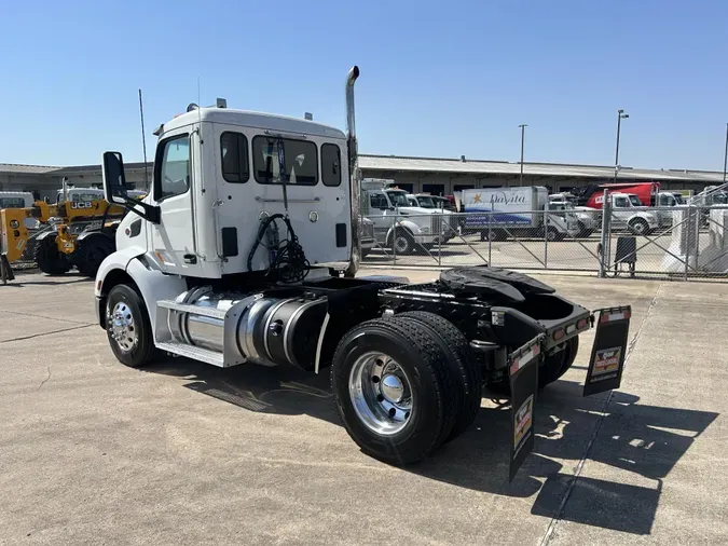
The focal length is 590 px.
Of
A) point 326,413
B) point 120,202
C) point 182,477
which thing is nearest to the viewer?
point 182,477

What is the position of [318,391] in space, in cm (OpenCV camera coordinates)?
(-46, 121, 604)

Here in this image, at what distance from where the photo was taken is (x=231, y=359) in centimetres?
560

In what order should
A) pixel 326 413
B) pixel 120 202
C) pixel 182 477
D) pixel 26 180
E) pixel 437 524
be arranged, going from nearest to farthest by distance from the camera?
pixel 437 524
pixel 182 477
pixel 326 413
pixel 120 202
pixel 26 180

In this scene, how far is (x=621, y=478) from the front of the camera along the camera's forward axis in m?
3.96

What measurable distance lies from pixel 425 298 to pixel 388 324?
2.13 feet

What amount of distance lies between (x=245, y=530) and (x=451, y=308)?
2.19m

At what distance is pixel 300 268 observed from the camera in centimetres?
638

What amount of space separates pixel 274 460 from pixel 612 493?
7.64ft

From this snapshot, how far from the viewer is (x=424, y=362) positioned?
396 centimetres

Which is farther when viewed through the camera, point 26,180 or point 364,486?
point 26,180

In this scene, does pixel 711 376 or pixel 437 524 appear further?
pixel 711 376

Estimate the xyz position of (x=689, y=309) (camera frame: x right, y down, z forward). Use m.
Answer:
(5.52, 0.61, 9.98)

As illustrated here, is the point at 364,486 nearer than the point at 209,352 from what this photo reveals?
Yes

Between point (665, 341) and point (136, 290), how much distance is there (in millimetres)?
6700

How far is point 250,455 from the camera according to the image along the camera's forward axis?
446 centimetres

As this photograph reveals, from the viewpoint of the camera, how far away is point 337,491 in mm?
3873

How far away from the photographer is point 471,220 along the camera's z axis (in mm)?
28016

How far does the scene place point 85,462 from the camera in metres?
4.41

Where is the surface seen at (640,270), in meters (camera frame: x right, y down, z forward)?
(7.34, -0.07, 15.66)

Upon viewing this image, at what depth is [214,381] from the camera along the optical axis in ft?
21.1

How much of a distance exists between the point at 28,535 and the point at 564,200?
38455mm

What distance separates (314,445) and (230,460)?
656mm
